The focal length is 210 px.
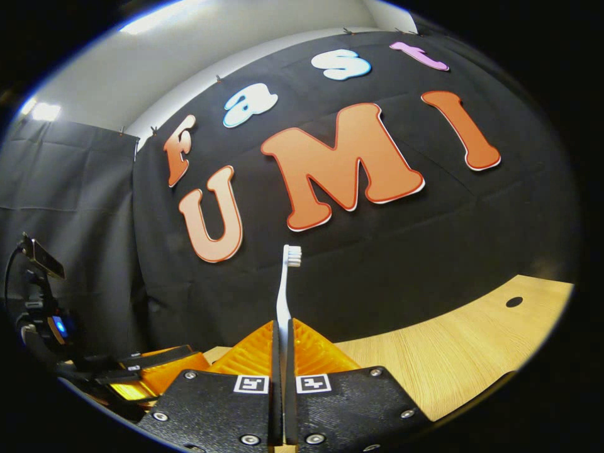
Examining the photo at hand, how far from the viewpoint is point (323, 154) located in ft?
1.478

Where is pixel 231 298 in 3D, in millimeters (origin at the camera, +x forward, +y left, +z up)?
(555, 213, -252)

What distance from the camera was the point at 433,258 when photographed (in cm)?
38.1

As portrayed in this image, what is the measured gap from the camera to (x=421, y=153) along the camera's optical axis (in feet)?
1.220

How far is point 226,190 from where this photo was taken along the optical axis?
0.559 meters

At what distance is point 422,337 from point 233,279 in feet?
1.797

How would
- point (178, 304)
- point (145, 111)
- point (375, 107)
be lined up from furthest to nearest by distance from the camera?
1. point (145, 111)
2. point (178, 304)
3. point (375, 107)

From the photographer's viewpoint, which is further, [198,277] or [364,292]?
[198,277]

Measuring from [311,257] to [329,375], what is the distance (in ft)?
1.368

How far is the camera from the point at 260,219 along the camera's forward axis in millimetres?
522

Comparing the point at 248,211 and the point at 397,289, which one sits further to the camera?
the point at 248,211

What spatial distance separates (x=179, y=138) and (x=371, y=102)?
0.750 metres

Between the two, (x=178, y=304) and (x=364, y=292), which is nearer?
(x=364, y=292)

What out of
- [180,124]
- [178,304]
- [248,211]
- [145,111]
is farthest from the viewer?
[145,111]

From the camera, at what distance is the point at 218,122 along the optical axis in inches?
23.08

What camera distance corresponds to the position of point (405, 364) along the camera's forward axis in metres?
0.254

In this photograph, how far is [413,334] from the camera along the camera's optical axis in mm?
361

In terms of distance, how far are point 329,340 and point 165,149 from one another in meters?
1.048

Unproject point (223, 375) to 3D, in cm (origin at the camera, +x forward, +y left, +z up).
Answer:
(5.8, 3.1, -7.2)

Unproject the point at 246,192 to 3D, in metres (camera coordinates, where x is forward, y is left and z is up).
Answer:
(0.533, 0.150, 0.108)

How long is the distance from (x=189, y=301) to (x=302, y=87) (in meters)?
0.883

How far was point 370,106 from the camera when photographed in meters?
0.403

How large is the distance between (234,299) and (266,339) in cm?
51.2
